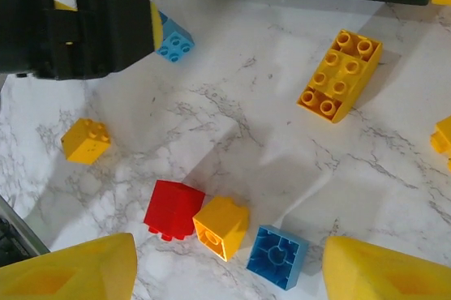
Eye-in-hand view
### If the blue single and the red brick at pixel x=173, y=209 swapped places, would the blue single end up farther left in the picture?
yes

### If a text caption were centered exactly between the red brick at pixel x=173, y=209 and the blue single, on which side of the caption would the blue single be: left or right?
right

